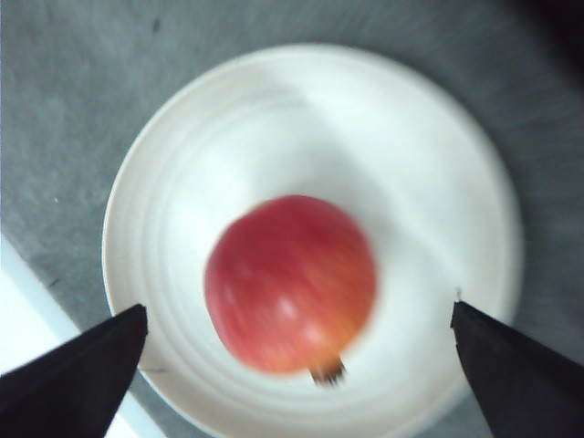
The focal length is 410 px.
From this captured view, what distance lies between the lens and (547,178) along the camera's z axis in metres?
0.205

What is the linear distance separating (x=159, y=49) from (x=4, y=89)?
10.1 cm

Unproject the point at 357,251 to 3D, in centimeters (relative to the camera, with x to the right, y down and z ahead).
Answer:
(2.4, 1.4, 16.9)

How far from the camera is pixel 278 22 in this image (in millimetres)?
212

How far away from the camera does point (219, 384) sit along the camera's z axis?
0.232 meters

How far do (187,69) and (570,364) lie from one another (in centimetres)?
21.2

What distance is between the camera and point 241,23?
21.6 cm

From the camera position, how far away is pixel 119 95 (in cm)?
23.2

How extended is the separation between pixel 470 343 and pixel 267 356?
88 mm

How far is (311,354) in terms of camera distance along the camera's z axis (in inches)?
6.65

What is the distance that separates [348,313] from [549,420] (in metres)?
0.094

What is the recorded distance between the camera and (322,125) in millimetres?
210

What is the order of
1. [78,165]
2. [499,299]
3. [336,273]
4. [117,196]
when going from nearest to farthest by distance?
1. [336,273]
2. [499,299]
3. [117,196]
4. [78,165]

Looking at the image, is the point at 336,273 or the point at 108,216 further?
the point at 108,216

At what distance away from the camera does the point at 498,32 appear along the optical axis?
0.652 ft

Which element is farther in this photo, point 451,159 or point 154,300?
point 154,300

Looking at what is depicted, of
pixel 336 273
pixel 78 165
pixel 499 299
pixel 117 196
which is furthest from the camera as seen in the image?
pixel 78 165

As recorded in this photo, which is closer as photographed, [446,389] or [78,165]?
[446,389]

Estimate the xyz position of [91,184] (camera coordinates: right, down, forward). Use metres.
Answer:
(-0.121, -0.019, 0.242)

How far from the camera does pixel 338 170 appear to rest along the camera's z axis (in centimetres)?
21.7

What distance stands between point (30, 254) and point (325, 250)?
0.197m

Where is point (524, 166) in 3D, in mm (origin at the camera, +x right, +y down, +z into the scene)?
(111, -25, 206)

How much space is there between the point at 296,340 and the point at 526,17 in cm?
18.1
